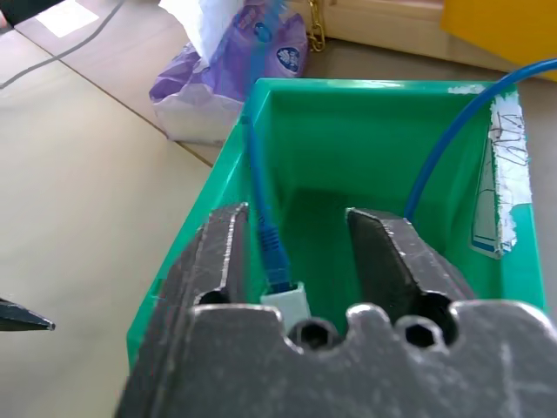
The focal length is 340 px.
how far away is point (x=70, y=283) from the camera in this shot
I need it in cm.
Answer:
23.4
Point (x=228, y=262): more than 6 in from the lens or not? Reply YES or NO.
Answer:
NO
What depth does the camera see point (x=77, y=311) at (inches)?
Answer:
8.6
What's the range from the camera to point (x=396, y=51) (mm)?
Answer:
310
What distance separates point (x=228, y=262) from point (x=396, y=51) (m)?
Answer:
0.311
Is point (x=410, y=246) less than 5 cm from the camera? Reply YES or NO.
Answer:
NO
